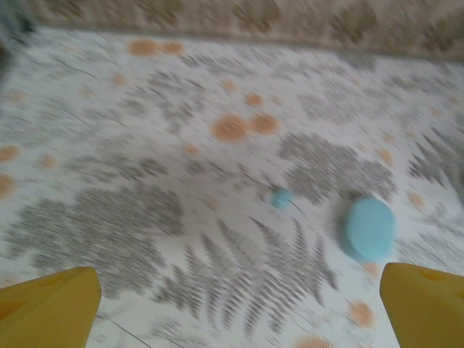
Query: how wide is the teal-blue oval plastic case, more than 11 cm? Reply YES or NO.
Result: NO
